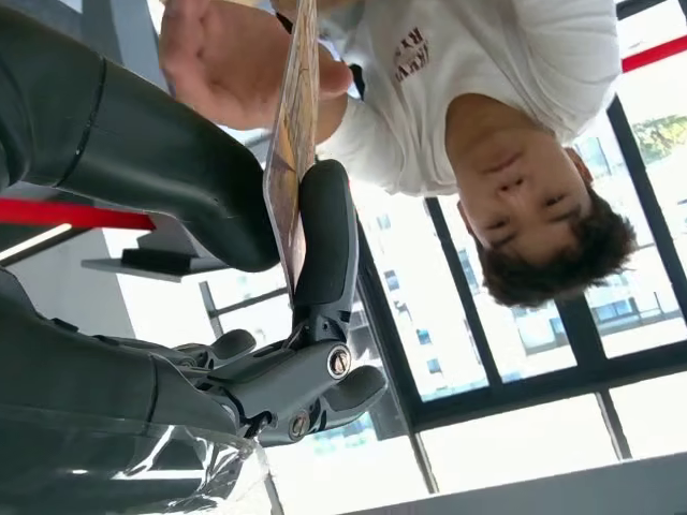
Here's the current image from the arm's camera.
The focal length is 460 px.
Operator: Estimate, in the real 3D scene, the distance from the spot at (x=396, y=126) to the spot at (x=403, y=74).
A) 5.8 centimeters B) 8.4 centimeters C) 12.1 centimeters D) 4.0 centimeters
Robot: B)
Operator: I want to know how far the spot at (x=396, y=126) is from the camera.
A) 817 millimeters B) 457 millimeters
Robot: A)
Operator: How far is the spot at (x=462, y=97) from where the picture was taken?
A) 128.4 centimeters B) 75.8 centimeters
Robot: B)
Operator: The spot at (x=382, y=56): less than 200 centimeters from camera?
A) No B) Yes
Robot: B)
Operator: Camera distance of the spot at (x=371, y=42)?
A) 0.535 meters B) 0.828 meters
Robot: B)
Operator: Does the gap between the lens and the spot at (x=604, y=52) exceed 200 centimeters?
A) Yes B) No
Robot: B)
